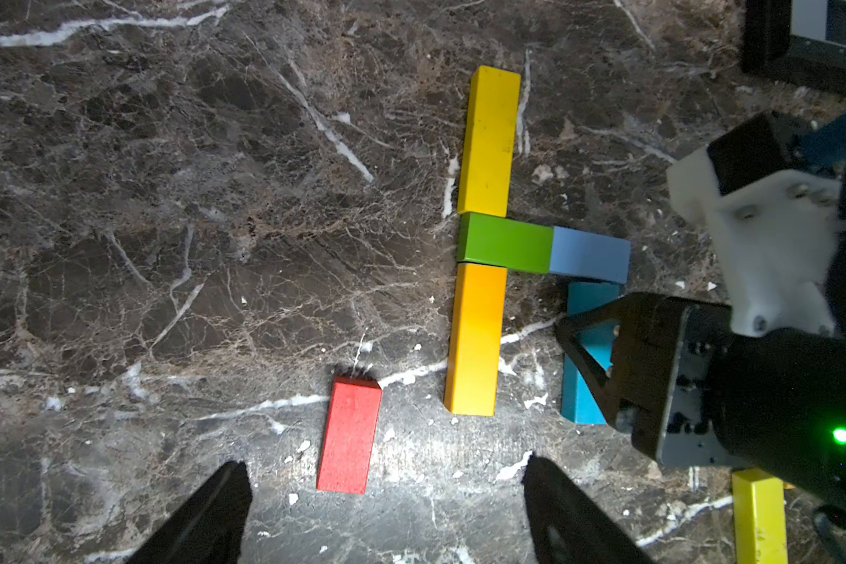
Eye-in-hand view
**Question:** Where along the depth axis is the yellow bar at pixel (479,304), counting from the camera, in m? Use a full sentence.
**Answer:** Relative to the camera, the yellow bar at pixel (479,304) sits at a depth of 0.228 m.

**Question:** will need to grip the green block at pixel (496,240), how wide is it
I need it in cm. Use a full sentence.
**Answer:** The green block at pixel (496,240) is roughly 3.0 cm across.

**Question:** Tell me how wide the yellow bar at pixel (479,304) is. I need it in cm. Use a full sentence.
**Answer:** In reality, the yellow bar at pixel (479,304) is 3.2 cm wide.

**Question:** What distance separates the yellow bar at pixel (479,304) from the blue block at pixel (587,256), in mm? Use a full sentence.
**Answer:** A string stretched from the yellow bar at pixel (479,304) to the blue block at pixel (587,256) would measure 84 mm.

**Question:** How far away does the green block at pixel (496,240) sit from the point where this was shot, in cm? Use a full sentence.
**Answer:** From the lens, the green block at pixel (496,240) is about 22.9 cm away.

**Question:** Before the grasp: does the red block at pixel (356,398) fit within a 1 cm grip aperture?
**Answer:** No

